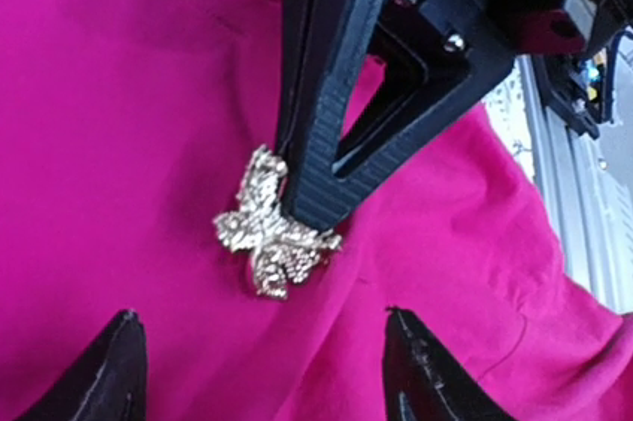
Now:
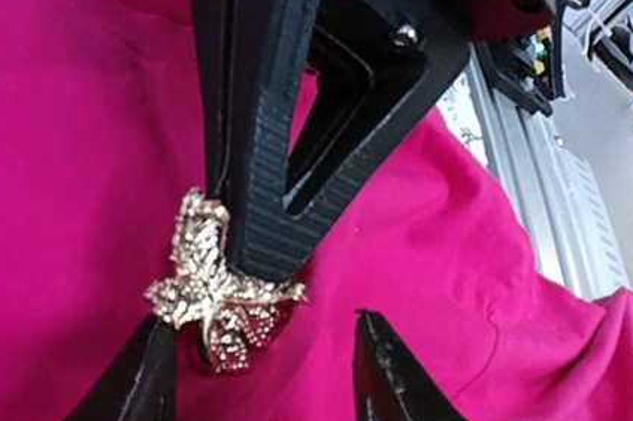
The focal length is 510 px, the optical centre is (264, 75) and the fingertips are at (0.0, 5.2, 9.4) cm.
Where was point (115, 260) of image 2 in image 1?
[191, 193]
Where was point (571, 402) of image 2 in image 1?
[583, 399]
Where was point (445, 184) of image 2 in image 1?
[484, 180]
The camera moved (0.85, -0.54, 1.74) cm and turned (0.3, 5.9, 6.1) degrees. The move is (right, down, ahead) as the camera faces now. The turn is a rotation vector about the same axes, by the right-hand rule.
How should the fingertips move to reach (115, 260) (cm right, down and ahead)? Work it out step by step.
Same point in image 1: (191, 193)
Lens distortion: too large to triangulate
Depth by eye ≈ 11.3 cm
Right of the camera ≈ -3.5 cm
Down from the camera ≈ 4.4 cm
From the fingertips = (right, down, depth) - fingertips = (-3.5, 4.4, 11.3) - (0.0, 5.2, 9.4) = (-3.5, -0.8, 1.9) cm
Between the fingers? no
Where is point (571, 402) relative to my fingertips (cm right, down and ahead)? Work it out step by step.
Same point in image 1: (583, 399)
Lens distortion: too large to triangulate
Depth by eye ≈ 13.1 cm
Right of the camera ≈ 10.8 cm
Down from the camera ≈ 11.5 cm
From the fingertips = (right, down, depth) - fingertips = (10.8, 11.5, 13.1) - (0.0, 5.2, 9.4) = (10.8, 6.3, 3.7) cm
Between the fingers? no
